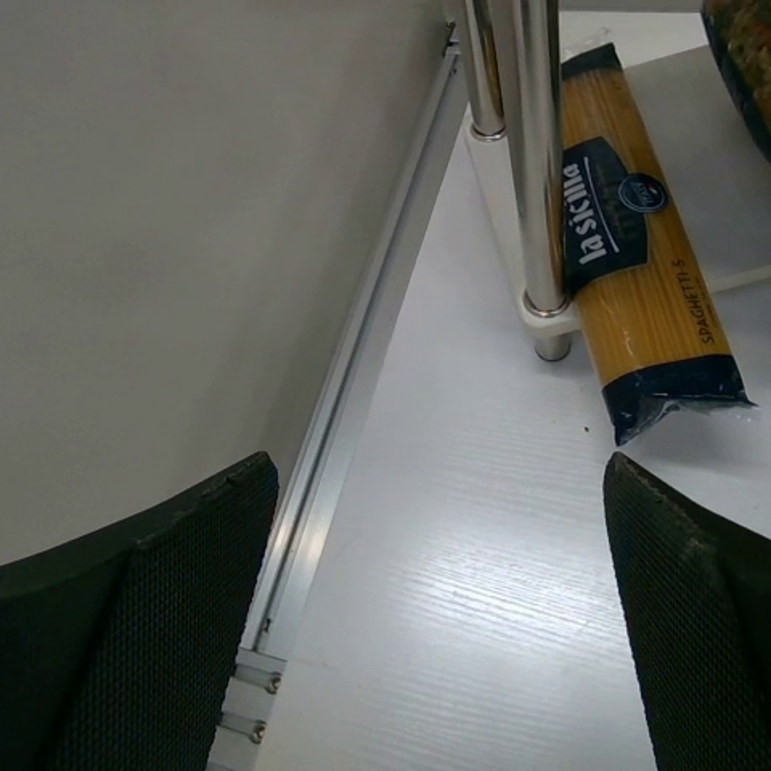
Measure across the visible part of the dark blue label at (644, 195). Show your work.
Real size ≈ 3.0 cm
Edge pixels: (626, 177), (659, 210)
Apparent size = √((659 − 626)² + (210 − 177)²) = 47 px
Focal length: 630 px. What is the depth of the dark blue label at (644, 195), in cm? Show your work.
Distance from the camera = focal length × real size ÷ apparent size = 630 × 3.0 ÷ 47 = 40.2 cm
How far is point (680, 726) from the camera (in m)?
0.093
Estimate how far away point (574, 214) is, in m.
0.391
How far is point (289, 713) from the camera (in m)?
0.384
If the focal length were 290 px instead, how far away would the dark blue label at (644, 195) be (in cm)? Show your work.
Distance from the camera = focal length × real size ÷ apparent size = 290 × 3.0 ÷ 47 = 18.5 cm
